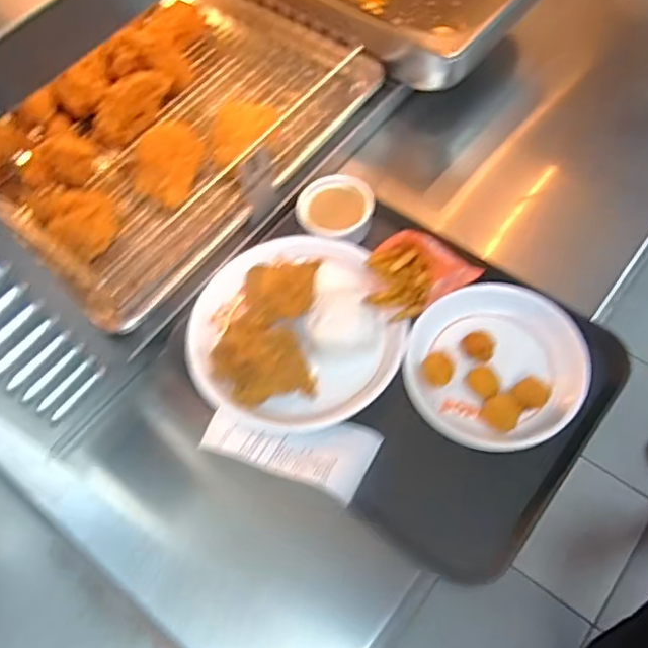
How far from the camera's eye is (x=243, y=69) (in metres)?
0.823

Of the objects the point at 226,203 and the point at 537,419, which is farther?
the point at 226,203

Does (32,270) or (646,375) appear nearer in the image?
(32,270)

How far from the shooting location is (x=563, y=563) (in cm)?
127.4

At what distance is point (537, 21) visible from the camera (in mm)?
1048

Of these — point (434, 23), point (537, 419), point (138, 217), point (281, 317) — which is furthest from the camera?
point (434, 23)

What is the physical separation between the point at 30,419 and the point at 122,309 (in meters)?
0.135

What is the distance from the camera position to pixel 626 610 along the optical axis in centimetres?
121.7

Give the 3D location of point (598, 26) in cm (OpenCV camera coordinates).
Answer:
(46.7, -50.5, 104.8)

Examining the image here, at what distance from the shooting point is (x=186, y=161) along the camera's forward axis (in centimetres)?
72.2

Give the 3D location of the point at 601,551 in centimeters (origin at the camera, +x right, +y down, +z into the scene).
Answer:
(58.1, 47.5, 128.0)

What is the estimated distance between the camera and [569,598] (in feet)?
4.063

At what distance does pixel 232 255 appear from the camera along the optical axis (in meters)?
0.686

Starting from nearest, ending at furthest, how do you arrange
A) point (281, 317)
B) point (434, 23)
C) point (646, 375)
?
point (281, 317)
point (434, 23)
point (646, 375)

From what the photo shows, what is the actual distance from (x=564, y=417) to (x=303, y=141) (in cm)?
43.8

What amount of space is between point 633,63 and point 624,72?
0.81 inches

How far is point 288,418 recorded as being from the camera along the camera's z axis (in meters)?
0.609

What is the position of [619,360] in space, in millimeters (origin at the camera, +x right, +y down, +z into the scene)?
(291, 36, 604)

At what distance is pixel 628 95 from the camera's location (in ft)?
3.709

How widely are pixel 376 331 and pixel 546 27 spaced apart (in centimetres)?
74.4

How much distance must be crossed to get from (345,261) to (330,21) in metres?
0.298

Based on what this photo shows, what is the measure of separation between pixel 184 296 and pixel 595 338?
429 millimetres

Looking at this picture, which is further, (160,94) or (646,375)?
(646,375)
